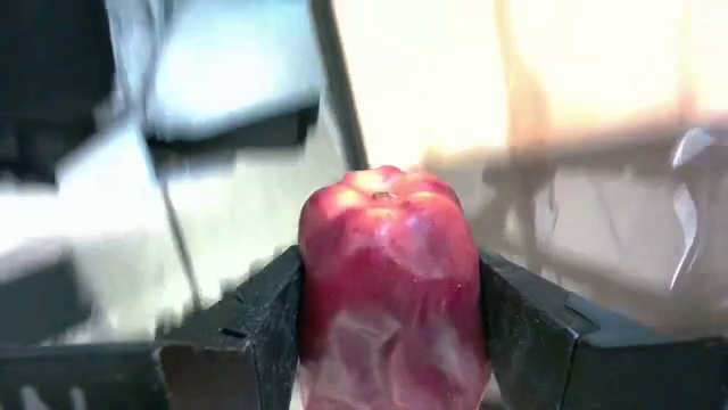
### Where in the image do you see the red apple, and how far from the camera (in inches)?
(x=393, y=286), 3.1 inches

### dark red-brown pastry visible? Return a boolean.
False

